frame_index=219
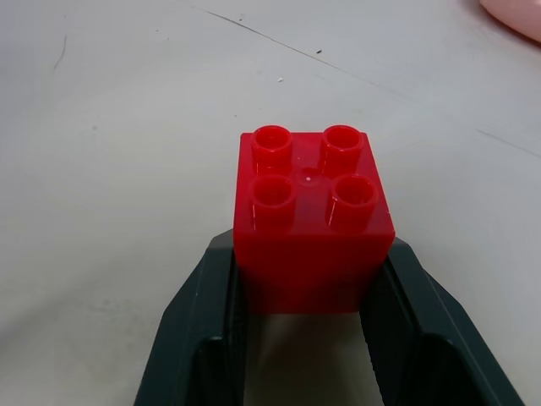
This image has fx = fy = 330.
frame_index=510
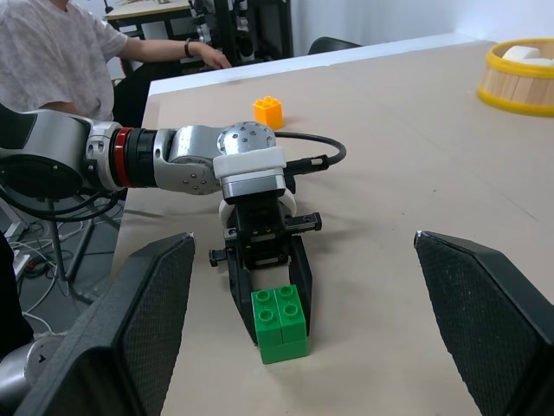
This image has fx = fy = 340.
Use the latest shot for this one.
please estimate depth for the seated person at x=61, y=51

91.9 cm

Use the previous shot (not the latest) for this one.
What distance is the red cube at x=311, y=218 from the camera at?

6.7 cm

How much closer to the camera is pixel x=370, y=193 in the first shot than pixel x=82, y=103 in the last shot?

88.1 cm

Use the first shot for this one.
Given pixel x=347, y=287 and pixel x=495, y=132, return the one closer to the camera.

pixel x=347, y=287

